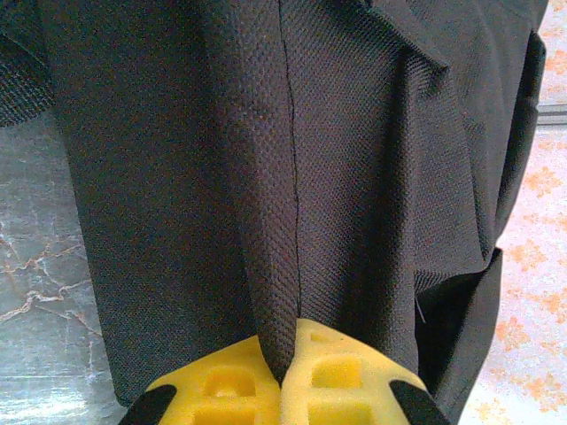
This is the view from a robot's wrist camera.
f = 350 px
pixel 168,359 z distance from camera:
5.0 in
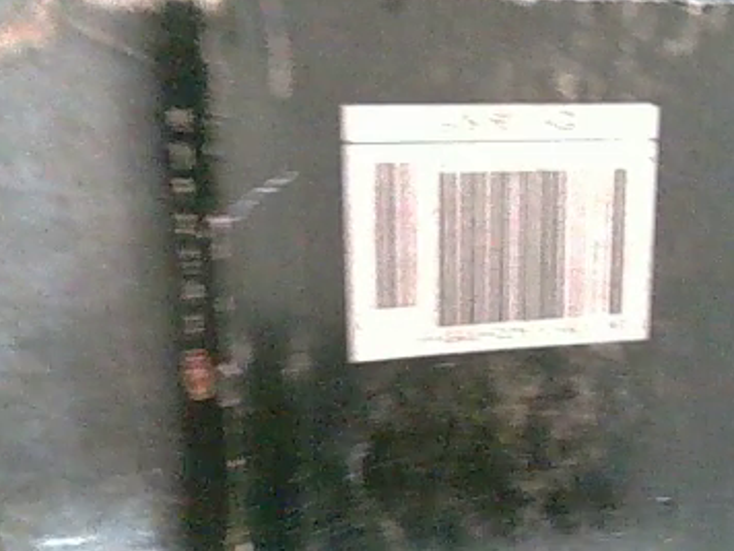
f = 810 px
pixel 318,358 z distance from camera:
3.6 in
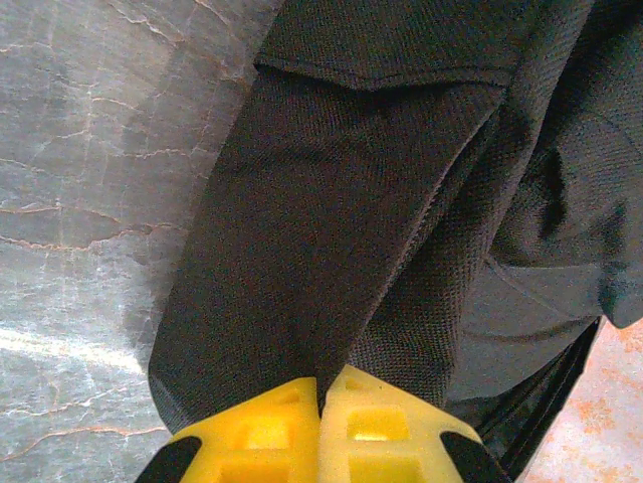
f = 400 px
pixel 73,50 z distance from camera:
5.6 in
